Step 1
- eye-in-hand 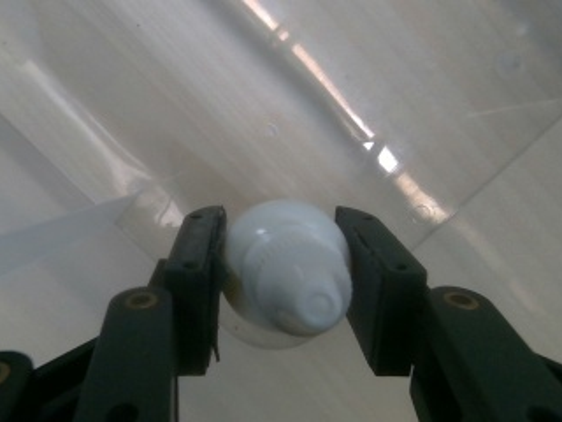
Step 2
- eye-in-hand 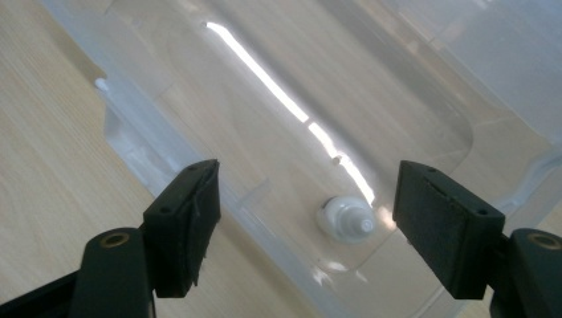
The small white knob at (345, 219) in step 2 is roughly 4 centimeters across.
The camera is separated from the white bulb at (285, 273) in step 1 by 7 centimeters.
